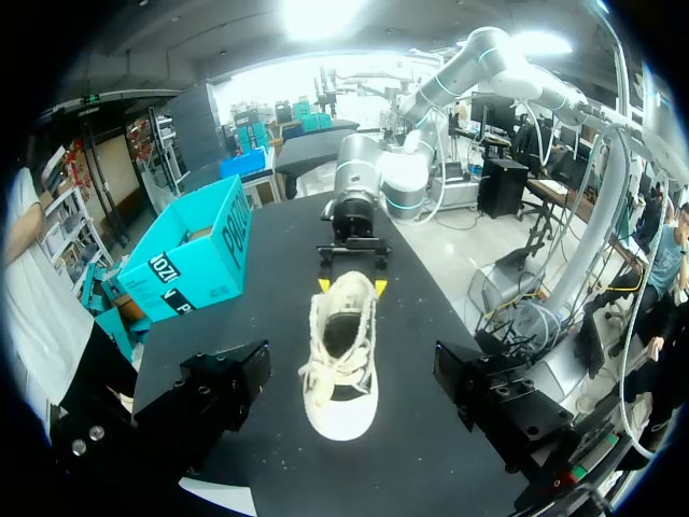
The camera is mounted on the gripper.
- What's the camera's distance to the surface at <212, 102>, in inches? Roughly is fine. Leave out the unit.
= 44
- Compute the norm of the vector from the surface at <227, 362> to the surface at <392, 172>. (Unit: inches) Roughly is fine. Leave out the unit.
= 19
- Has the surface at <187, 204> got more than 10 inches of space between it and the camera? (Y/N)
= Y
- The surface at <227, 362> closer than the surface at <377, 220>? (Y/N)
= Y
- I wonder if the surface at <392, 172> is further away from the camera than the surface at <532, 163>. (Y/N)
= N
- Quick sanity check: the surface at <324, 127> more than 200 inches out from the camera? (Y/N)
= N
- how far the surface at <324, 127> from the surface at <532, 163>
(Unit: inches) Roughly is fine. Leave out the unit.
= 105
